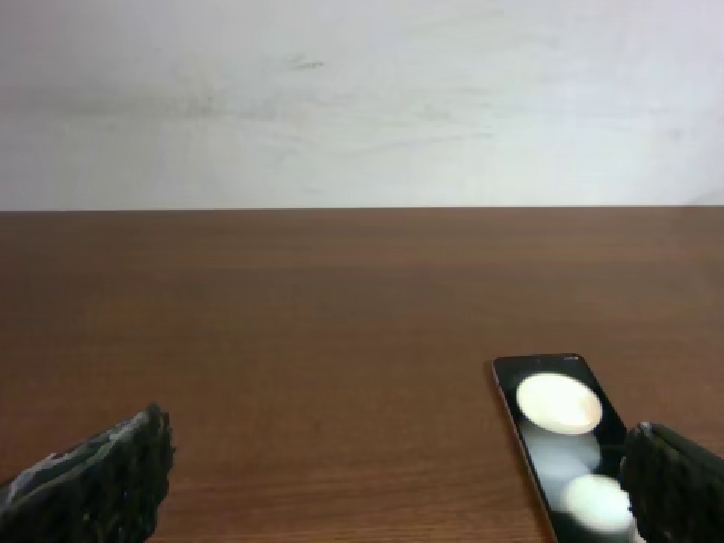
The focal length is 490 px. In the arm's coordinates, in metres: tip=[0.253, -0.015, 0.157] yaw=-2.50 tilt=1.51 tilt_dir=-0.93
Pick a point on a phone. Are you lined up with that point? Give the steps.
Phone: at (566, 423)
Going straight down, the gripper lands: below the picture
Gap right in the picture ≈ 0.104 m
Gap up in the picture ≈ 0.157 m
Picture right, in the arm's axes = (cos(yaw), sin(yaw)) = (cos(-2.50), sin(-2.50)) = (-0.801, -0.598)
Picture up, in the arm's axes = (-sin(yaw), cos(yaw)) = (0.598, -0.801)
Move = gap right × picture right + gap up × picture up = 0.104 × (-0.801, -0.598) + 0.157 × (0.598, -0.801) = (0.011, -0.188) m
Target = tip + move = (0.253, -0.015) + (0.011, -0.188) = (0.264, -0.203) m
Length of the move = √(0.011² + (-0.188)²) = 0.188 m
Lined up (within 0.02 m)? 0.188 ≥ 0.02, so no
